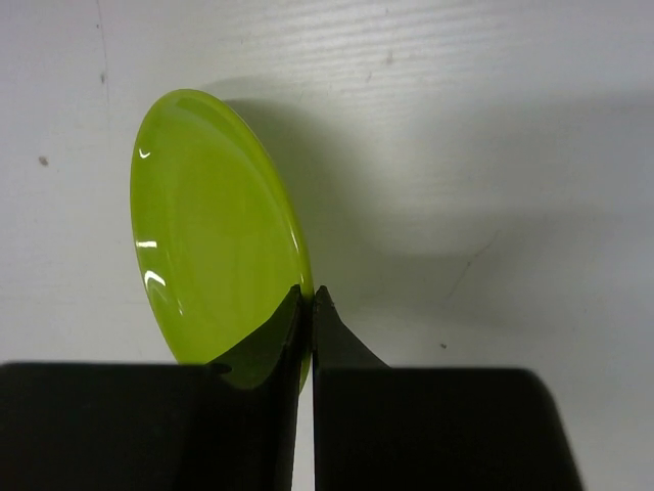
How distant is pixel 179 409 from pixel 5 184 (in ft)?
0.997

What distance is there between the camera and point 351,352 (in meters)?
0.086

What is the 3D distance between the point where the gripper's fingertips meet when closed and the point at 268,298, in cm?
5.3

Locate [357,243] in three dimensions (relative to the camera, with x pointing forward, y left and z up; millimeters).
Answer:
(195, -15, 4)

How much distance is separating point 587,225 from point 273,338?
139mm

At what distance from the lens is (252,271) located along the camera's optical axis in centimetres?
20.0

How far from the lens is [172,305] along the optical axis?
0.231 m

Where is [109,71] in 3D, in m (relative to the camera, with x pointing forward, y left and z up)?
(0.203, 0.111, 0.092)

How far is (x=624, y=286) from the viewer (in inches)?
6.51

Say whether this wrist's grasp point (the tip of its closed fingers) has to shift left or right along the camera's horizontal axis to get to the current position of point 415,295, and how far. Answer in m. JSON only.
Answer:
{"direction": "right", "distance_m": 0.049}

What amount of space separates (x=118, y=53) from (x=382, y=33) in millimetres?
133

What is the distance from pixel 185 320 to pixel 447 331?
0.145 metres

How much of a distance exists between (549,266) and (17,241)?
0.326m

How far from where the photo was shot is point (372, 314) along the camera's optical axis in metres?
0.207

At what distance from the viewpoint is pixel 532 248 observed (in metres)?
0.171

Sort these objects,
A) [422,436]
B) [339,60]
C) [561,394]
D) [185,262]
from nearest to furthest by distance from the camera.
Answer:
[422,436]
[339,60]
[561,394]
[185,262]

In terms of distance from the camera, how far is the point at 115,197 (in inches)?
9.13

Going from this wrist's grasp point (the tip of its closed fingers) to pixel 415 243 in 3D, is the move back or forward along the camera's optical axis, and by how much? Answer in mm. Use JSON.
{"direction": "forward", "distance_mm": 37}

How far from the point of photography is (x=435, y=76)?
15.8 centimetres

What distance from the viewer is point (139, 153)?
0.205 m

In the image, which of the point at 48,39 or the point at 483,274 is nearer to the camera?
the point at 483,274

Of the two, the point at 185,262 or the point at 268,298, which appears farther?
the point at 185,262

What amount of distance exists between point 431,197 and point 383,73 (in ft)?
0.184

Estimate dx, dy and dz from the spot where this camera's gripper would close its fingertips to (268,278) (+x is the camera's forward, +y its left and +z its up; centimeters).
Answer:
(4.5, 2.2, 0.3)

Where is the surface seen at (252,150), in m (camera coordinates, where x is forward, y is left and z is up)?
(0.167, 0.031, 0.042)

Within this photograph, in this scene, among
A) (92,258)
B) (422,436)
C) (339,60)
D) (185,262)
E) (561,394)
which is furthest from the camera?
(92,258)

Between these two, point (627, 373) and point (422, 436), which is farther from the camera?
point (627, 373)
